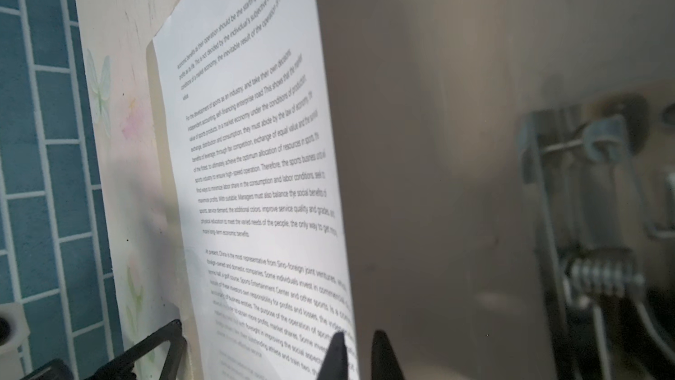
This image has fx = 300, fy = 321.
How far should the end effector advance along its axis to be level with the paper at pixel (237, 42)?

Still 4.0in.

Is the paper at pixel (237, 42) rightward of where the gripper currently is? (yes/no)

No.

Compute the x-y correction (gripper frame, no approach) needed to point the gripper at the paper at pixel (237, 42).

It's 2.2in to the left and 2.9in up in the gripper's frame.

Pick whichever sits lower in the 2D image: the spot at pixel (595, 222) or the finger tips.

The finger tips are lower in the 2D image.

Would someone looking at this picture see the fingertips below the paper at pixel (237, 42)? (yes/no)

Yes.

